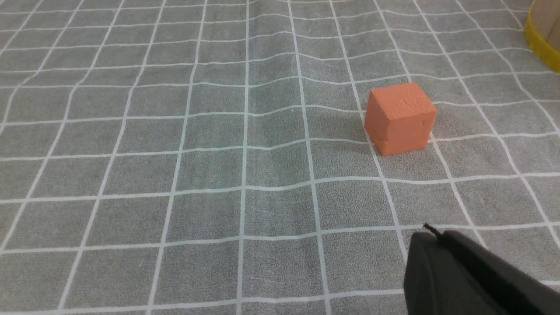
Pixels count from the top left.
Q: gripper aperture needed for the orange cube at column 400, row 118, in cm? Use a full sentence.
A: The true width of the orange cube at column 400, row 118 is 5.2 cm.
